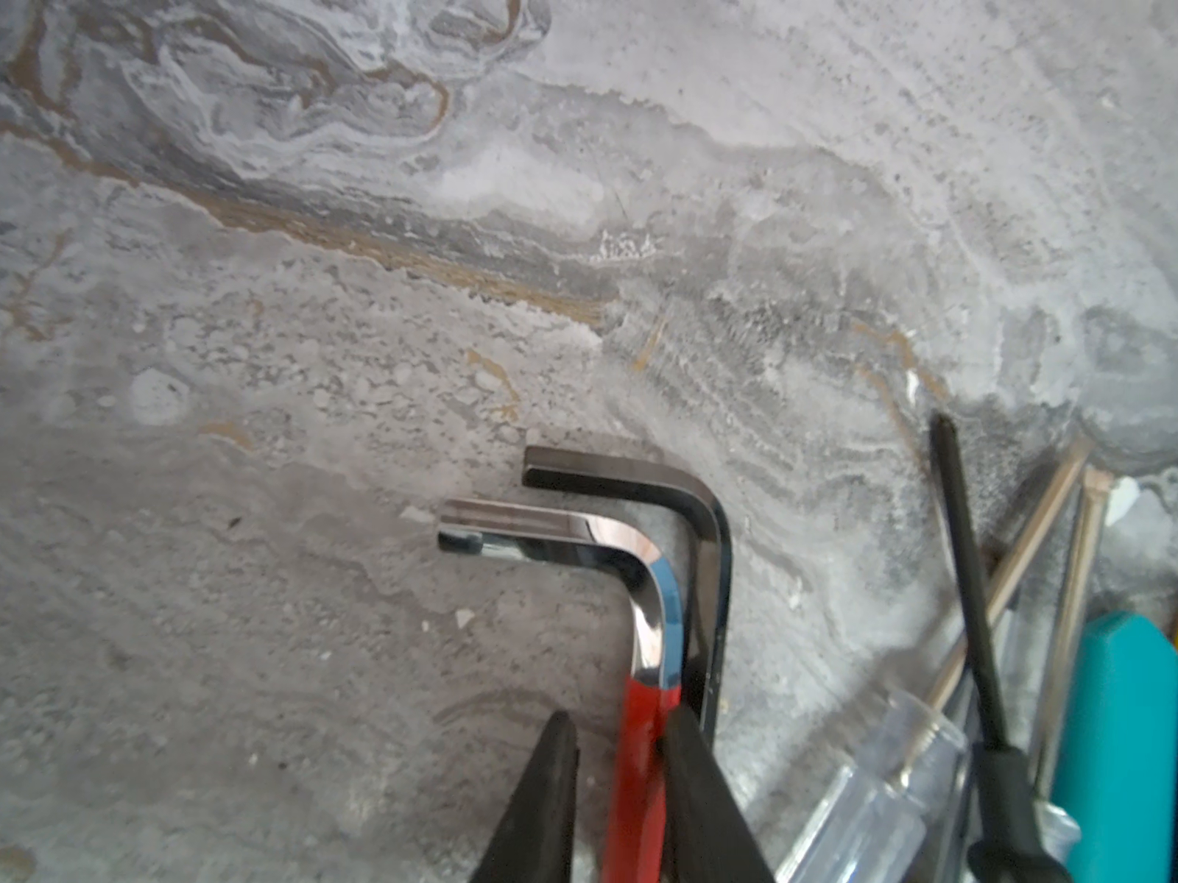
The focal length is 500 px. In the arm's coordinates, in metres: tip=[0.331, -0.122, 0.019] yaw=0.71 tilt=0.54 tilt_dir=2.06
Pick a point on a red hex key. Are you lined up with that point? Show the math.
Red hex key: at (640, 756)
Where the gripper would land: (607, 717)
Gap right in the picture: about 0.007 m
Gap up in the picture: about -0.004 m
Picture right, in the arm's axes = (cos(yaw), sin(yaw)) = (cos(0.71), sin(0.71)) = (0.758, 0.652)
Picture up, in the arm's axes = (-sin(yaw), cos(yaw)) = (-0.652, 0.758)
Move = gap right * picture right + gap up * picture up = 0.007 * (0.758, 0.652) + (-0.004) * (-0.652, 0.758) = (0.008, 0.002) m
New position = tip + move = (0.331, -0.122) + (0.008, 0.002) = (0.339, -0.120) m
Distance to move = sqrt(0.008^2 + 0.002^2) = 0.008 m
Lined up (within 0.02 m)? 0.008 < 0.02, so yes
